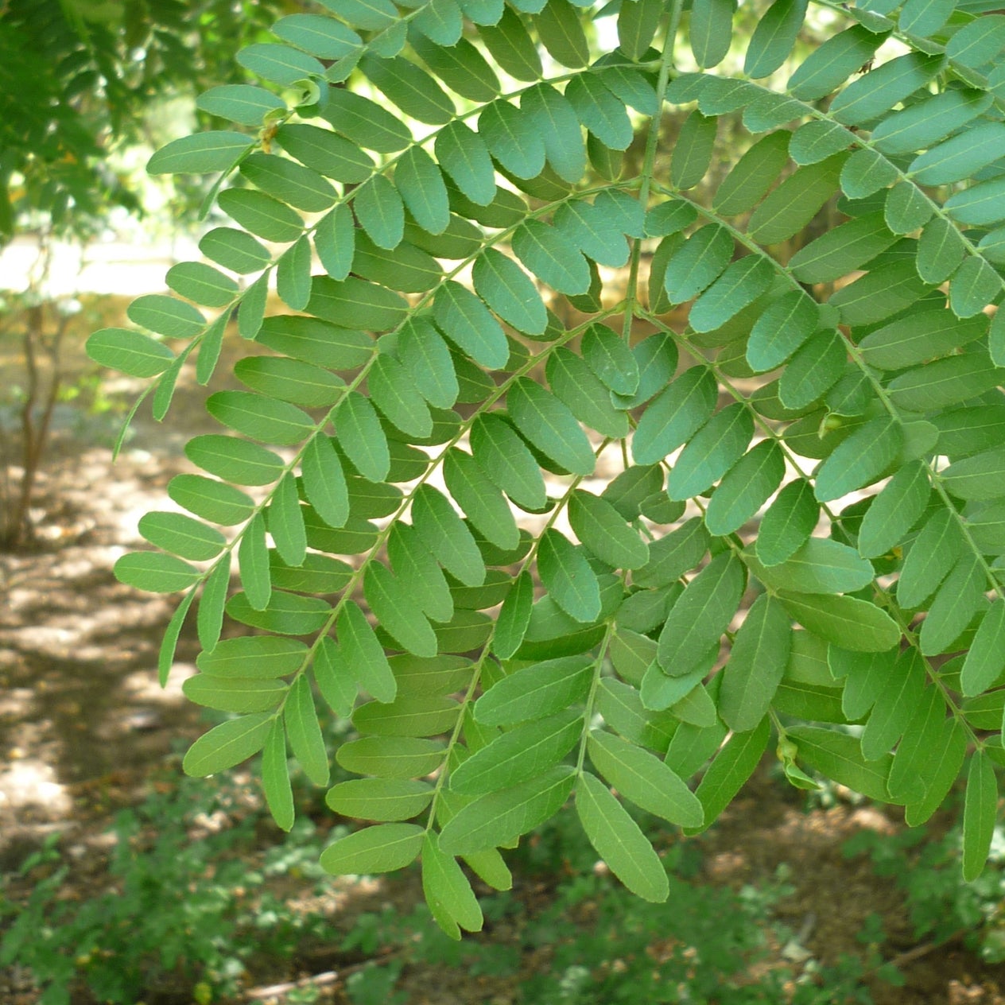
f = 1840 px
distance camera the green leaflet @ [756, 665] Depth: 36.8 cm.
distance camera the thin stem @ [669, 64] Depth: 38.1 cm.
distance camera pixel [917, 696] Depth: 37.2 cm.
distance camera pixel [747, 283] Depth: 37.6 cm.
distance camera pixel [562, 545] Depth: 37.0 cm.
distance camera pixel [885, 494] Depth: 36.5 cm.
